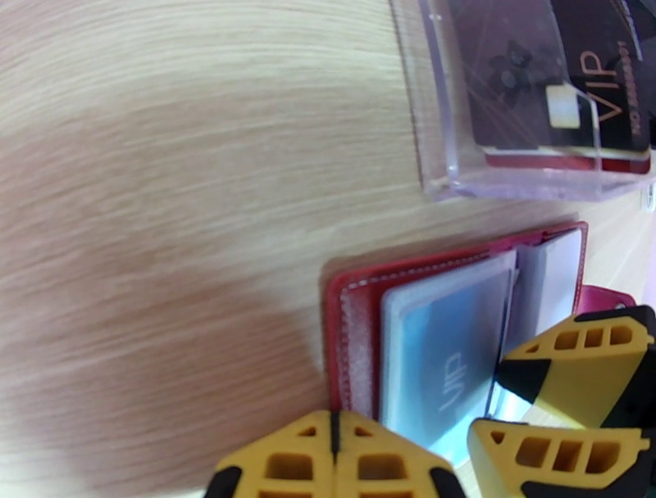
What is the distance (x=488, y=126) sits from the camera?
0.084 metres

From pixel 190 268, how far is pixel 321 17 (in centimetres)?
6.5

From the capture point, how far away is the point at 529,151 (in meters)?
0.079

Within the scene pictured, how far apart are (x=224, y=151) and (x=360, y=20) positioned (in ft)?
0.159

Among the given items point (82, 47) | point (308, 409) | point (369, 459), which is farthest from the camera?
point (308, 409)

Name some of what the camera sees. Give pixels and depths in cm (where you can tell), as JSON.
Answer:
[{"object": "clear plastic rack", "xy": [443, 165]}, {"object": "blue VIP credit card", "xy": [443, 351], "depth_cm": 9.8}, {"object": "black VIP card", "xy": [524, 73], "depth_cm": 6.8}, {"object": "red wallet", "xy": [360, 328], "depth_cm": 8.8}]

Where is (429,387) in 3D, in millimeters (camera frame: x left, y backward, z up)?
(-30, -98, -41)

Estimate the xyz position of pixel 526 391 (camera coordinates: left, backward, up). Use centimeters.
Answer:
(-7.7, -11.3, -5.4)

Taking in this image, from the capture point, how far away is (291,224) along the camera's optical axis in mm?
76

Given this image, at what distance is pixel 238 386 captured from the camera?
78 millimetres

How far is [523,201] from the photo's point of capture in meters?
0.118

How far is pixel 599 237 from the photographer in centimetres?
18.1

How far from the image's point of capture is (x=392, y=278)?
0.090 metres

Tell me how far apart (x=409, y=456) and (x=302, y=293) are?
4.6cm

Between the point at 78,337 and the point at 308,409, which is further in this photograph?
the point at 308,409

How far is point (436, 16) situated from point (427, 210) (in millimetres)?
58

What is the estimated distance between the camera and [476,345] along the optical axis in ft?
0.353
